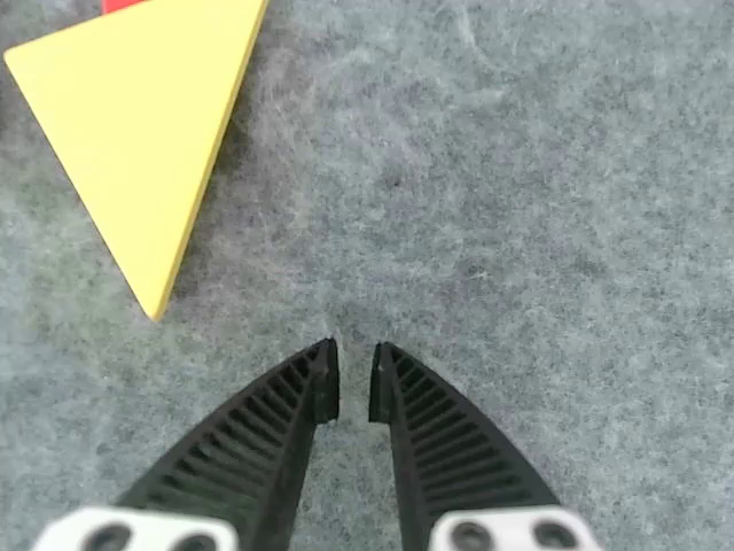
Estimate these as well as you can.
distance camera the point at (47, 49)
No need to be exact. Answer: roughly 12cm
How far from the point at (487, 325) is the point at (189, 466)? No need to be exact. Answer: roughly 9cm
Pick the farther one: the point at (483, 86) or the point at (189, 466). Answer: the point at (483, 86)
